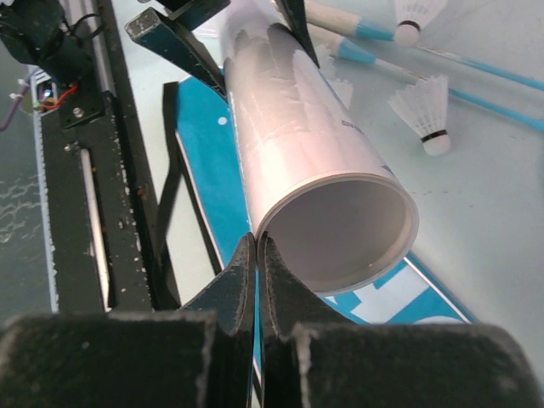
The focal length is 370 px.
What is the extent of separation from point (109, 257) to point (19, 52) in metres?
0.295

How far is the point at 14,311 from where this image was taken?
444 millimetres

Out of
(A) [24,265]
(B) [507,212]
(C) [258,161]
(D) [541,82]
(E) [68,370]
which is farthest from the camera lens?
(A) [24,265]

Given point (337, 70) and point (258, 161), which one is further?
point (337, 70)

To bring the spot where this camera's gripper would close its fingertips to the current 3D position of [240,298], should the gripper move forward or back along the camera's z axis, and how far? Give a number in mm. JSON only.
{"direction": "back", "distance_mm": 62}

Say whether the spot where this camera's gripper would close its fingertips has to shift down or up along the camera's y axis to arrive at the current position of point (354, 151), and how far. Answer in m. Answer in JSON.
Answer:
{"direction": "up", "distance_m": 0.037}

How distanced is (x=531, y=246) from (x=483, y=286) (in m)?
0.061

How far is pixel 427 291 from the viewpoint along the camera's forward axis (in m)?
0.350

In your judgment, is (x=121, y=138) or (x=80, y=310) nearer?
(x=80, y=310)

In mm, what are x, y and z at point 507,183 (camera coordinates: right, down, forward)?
(243, -22, 383)

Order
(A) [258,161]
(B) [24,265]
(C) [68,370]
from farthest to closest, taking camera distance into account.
(B) [24,265], (A) [258,161], (C) [68,370]

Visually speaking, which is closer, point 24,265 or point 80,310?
point 80,310

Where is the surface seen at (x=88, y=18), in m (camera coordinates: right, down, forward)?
(-0.303, -0.308, 0.593)

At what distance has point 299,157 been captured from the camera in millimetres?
139

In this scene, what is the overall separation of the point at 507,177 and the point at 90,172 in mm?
506

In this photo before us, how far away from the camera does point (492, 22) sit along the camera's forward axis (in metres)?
0.450

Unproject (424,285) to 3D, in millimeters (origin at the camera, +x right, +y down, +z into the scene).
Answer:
(146, 78, 353)

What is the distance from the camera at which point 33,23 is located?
44.6 centimetres

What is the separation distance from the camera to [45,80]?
57.3 cm

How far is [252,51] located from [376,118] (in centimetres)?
24.8

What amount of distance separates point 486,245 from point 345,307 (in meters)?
0.153

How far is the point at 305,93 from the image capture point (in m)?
0.177

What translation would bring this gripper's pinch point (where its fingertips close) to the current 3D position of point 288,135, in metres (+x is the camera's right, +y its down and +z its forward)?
(0.013, -0.045, 0.003)

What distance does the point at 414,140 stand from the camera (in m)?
0.419

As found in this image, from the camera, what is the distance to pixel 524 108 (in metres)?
0.406

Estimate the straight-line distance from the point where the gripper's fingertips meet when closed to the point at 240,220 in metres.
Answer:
0.265

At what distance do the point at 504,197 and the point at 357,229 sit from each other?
0.290m
